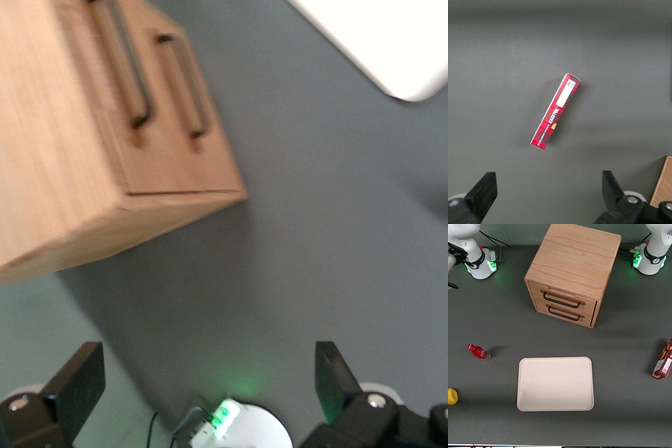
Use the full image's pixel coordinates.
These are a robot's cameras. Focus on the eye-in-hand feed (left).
<question>Camera-to-cabinet at pixel <19, 140> range in millimeters? Answer in JSON.</question>
<answer>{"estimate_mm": 366}</answer>
<question>how far away is the spot at pixel <295, 407> from the cabinet at pixel <19, 140>
(Unit: millimeters) Answer in JSON.</question>
<answer>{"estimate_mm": 624}</answer>
<question>Which of the spot at pixel <301, 420> and the spot at pixel <349, 170> is at the front, depth-wise? Answer in JSON.</question>
<answer>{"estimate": "spot at pixel <349, 170>"}</answer>
<question>Give me the range from the camera to the spot at pixel <295, 407>. (Unit: millimeters) Answer in JSON.</question>
<answer>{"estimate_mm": 665}</answer>
<question>Along the viewing direction, how far away is the spot at pixel <295, 335> in millimeters? Answer in JSON.</question>
<answer>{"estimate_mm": 644}</answer>
<question>I'm checking: the spot at pixel <36, 391> further than 70 millimetres from the camera? Answer in JSON.</question>
<answer>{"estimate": true}</answer>
